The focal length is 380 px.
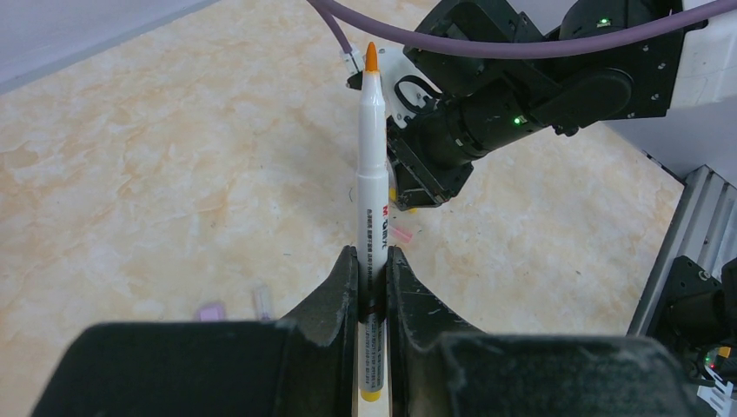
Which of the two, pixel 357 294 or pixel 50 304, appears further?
pixel 50 304

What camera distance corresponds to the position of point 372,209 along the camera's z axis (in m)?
0.11

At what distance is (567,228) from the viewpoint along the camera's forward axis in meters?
0.51

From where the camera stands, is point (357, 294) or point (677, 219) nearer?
point (357, 294)

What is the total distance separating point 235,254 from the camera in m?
0.39

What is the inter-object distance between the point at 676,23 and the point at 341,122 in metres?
0.36

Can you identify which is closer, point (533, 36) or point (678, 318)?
point (533, 36)

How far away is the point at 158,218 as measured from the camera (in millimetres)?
383

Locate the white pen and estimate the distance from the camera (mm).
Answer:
(372, 156), 108 mm

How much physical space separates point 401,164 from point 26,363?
367mm

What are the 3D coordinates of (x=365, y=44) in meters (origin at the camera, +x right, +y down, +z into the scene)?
(-0.014, -0.247, 0.566)

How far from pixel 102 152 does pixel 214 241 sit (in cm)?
15.8

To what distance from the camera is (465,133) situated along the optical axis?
31.1 centimetres

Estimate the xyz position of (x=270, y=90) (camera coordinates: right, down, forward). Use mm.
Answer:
(-135, -153, 487)

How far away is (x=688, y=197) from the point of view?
59.2 centimetres

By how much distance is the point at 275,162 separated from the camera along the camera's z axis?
1.456ft

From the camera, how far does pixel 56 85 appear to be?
42.0 centimetres

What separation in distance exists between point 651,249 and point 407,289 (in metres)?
0.57
